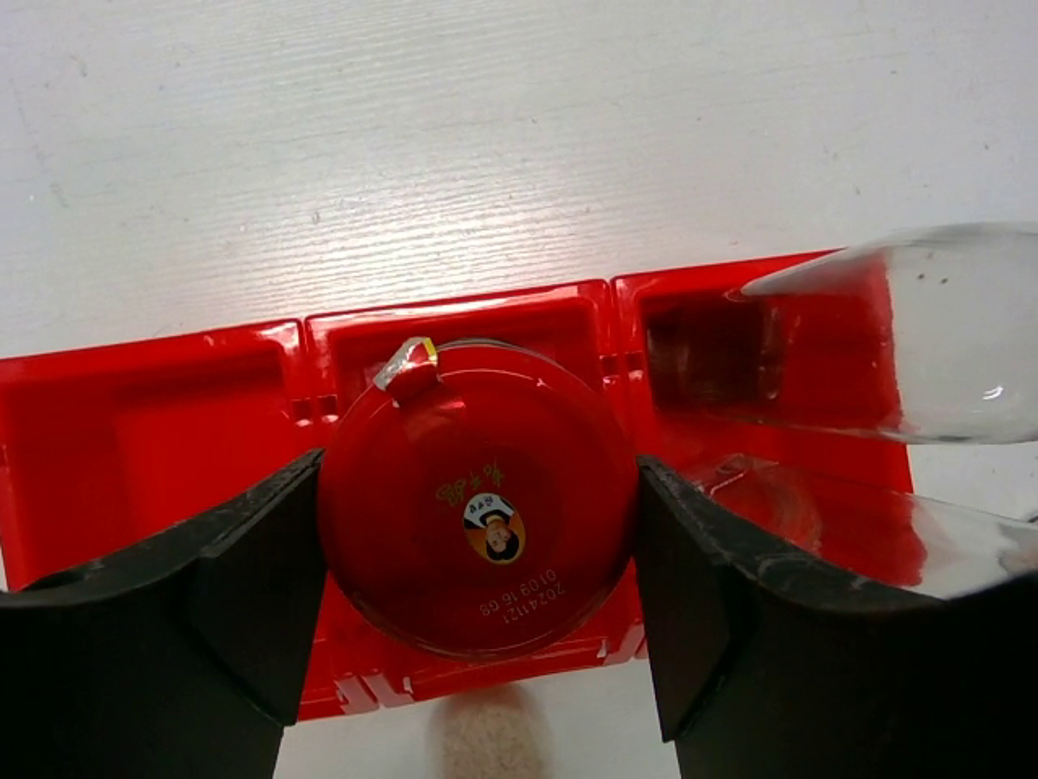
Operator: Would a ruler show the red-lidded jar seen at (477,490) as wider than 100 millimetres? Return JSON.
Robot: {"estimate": false}
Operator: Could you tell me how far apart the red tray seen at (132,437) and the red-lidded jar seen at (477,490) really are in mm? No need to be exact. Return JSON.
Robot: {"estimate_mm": 247}
